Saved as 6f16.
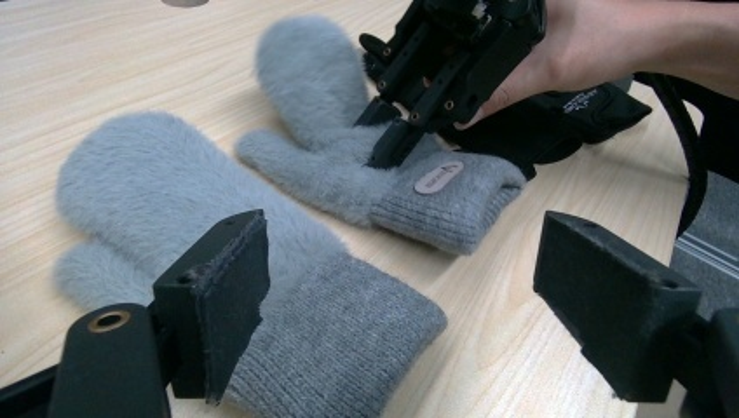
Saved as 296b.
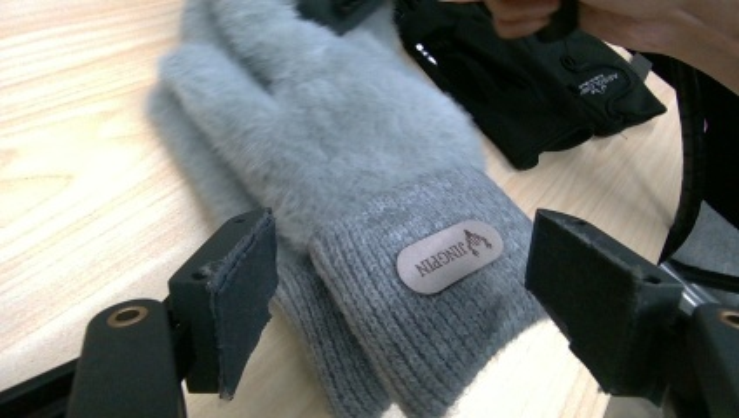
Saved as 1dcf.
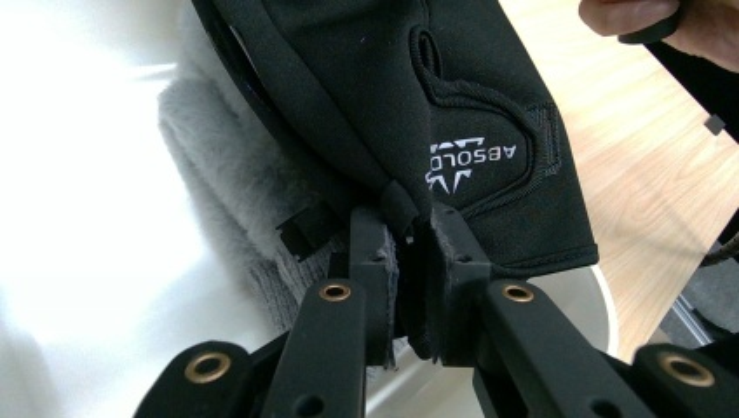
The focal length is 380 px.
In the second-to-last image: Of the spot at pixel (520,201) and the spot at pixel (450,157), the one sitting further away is the spot at pixel (520,201).
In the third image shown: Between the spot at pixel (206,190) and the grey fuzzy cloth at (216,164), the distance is 0.053 metres.
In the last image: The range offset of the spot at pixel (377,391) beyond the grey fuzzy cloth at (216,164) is 0.034 metres.
